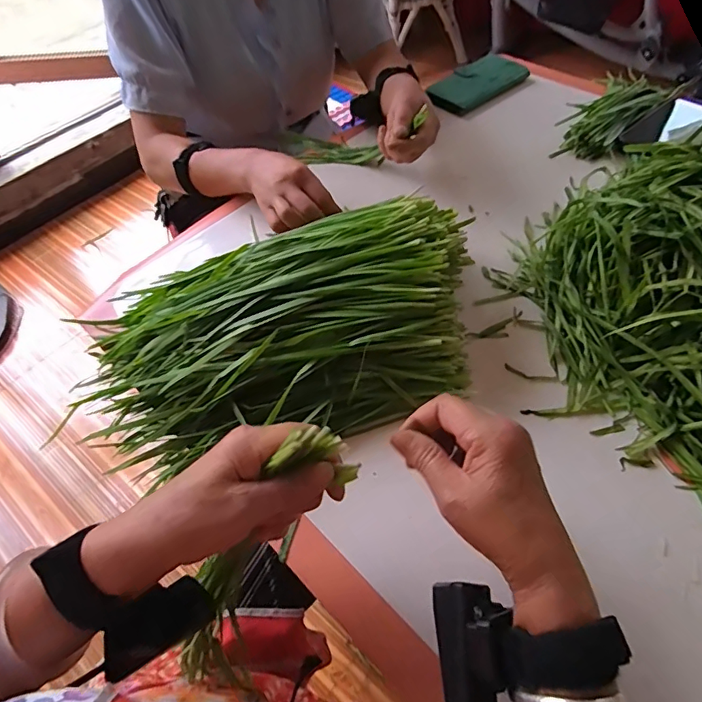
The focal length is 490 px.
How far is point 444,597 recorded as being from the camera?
29.9 cm

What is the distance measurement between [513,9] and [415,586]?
2.766 m

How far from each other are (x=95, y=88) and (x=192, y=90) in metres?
1.759

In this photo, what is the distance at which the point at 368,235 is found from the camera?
428 millimetres

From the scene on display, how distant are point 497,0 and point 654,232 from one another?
7.944ft

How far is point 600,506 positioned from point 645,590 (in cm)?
6.1

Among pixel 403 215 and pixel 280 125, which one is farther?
pixel 280 125

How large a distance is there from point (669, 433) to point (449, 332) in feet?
0.633

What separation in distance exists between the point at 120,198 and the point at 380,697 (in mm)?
1869

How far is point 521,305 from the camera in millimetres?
498

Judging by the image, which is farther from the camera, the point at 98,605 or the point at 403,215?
the point at 403,215

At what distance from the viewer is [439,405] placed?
12.13 inches

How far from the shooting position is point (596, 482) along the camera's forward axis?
39.0 cm

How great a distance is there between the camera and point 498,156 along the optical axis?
2.159ft

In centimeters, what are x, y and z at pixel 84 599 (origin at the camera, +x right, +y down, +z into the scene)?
(-15.6, 14.5, 28.4)

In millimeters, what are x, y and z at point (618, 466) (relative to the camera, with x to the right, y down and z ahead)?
(217, 94, 395)

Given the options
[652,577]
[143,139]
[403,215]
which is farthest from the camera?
[143,139]

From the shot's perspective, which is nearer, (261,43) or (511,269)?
(511,269)

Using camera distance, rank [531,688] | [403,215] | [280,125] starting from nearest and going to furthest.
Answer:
[531,688] < [403,215] < [280,125]

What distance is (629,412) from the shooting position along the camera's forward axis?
0.418 meters

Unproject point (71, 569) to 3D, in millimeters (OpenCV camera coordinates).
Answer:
(-159, 124, 278)

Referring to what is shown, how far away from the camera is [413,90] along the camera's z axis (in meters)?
0.572

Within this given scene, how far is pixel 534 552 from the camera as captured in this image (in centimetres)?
26.1
